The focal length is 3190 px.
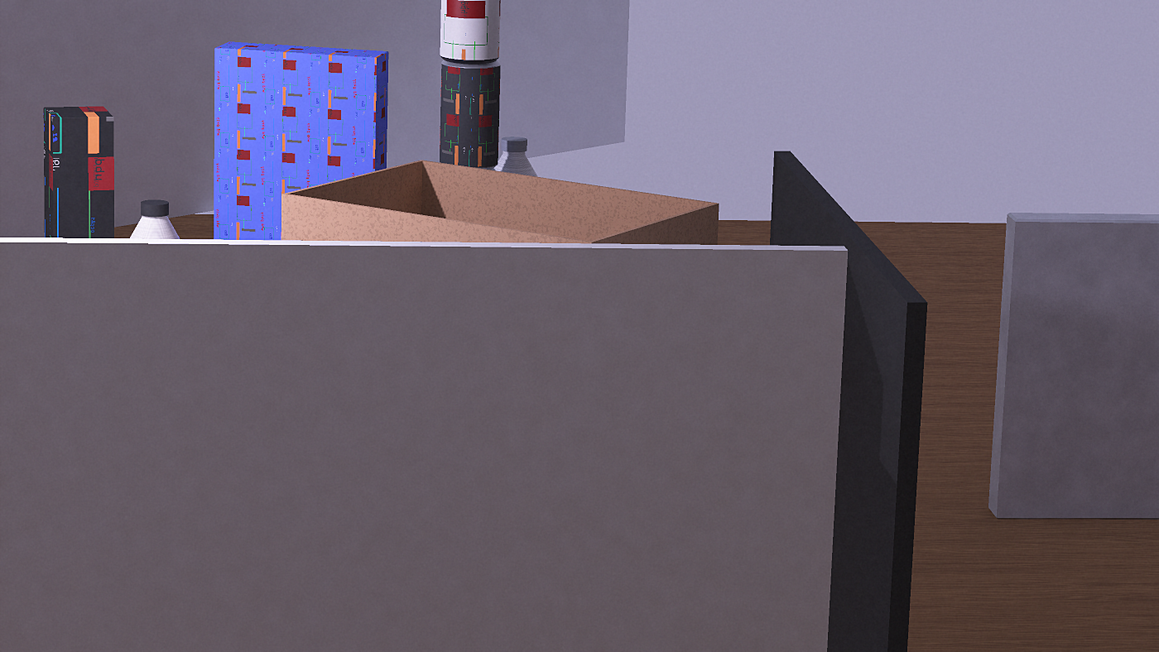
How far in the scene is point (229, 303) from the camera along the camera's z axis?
2948 mm

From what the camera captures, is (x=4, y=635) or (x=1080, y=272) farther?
(x=1080, y=272)

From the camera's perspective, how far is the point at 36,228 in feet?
25.089

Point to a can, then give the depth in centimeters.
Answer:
(469, 114), 355.2 centimeters

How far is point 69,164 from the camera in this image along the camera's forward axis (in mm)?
3500

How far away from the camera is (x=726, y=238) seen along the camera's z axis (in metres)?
7.930

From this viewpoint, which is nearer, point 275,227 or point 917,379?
point 917,379

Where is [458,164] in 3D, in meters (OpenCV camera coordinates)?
(-0.136, -0.181, 3.567)

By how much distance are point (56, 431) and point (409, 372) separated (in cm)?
33.1

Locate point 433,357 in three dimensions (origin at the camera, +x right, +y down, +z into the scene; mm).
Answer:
(-136, 30, 2979)

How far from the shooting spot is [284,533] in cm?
300.5

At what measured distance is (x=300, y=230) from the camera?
3.340m

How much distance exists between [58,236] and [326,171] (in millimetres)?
311

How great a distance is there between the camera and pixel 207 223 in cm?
790.7

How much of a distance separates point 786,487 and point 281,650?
1.654 feet

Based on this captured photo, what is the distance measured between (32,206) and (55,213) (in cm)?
418.8

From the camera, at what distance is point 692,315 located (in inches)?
117.89

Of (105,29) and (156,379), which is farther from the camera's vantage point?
(105,29)
